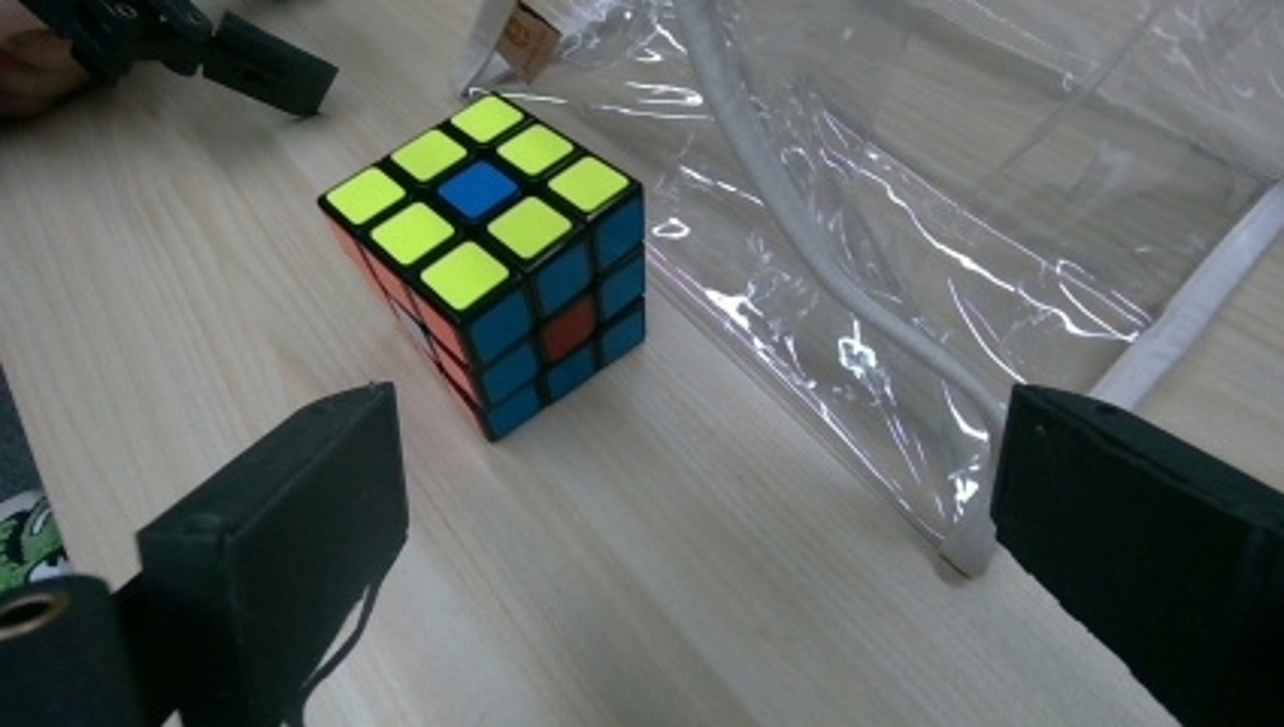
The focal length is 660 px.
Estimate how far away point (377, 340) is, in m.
0.202
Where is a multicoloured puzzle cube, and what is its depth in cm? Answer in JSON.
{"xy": [489, 225], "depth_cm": 14.8}
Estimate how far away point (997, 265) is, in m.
0.211
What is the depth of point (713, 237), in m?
0.222
